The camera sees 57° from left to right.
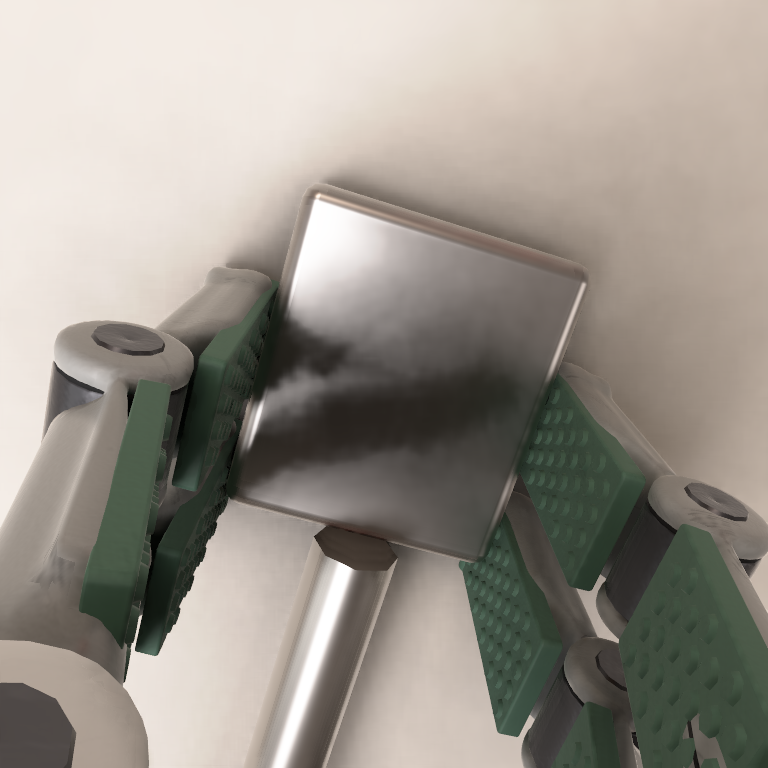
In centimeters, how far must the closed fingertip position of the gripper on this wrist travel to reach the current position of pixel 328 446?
1.0

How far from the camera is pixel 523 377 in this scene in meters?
0.12

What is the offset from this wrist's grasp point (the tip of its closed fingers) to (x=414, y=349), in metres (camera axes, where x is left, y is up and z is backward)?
(-0.006, 0.022, 0.006)

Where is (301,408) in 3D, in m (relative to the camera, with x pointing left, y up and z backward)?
(0.015, -0.004, -0.125)

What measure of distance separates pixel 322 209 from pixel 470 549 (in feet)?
0.22

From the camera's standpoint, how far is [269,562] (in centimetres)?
15.6

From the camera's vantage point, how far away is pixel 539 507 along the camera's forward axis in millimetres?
119

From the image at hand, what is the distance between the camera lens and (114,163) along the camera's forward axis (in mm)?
124

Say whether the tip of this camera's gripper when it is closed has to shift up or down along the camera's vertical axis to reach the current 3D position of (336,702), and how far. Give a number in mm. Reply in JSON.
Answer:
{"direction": "down", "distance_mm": 43}

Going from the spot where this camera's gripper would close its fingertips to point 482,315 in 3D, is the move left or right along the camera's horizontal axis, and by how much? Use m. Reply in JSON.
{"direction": "right", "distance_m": 0.018}

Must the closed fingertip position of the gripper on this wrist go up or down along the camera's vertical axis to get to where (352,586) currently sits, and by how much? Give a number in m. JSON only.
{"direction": "down", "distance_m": 0.019}

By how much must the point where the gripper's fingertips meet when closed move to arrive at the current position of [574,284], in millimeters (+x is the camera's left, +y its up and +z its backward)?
(-34, 33, 8)

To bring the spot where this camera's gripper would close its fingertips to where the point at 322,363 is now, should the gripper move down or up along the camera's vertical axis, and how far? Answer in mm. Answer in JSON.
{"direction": "up", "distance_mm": 20}

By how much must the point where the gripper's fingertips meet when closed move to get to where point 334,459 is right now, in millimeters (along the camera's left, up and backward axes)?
(8, 3, 1)

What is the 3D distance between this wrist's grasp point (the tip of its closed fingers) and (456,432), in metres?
0.02

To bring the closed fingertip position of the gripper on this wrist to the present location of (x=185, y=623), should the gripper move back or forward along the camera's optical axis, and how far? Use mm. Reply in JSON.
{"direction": "forward", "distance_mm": 34}

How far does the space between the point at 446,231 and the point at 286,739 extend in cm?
9.7

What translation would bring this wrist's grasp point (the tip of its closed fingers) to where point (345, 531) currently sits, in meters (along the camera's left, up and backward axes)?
(0.006, -0.012, -0.006)

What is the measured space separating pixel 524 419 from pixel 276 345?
46mm

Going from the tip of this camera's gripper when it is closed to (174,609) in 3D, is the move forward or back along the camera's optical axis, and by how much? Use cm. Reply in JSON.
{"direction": "back", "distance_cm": 2.3}
